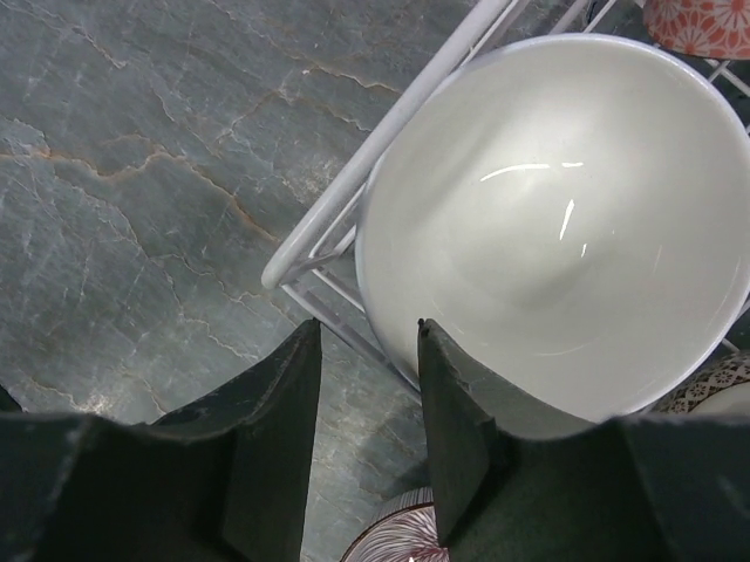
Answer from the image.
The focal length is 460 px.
Operator: In the left-right direction, how far is the white bowl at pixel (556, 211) from the fingers (m)? No need to be exact.
Robot: Right 0.07 m.
Operator: Does the TCP fall short of the white bowl after 0.03 m along its heading?
Robot: Yep.
